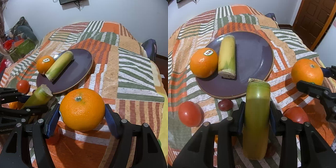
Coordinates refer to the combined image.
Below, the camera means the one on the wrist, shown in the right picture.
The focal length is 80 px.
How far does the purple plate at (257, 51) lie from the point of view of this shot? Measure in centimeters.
about 17.6 cm
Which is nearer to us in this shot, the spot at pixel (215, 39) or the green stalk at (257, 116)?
the green stalk at (257, 116)
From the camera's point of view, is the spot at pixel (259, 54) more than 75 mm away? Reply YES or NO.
YES
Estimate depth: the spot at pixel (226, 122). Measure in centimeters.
about 7.1 cm
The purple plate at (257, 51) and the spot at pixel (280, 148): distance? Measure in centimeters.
about 20.5 cm
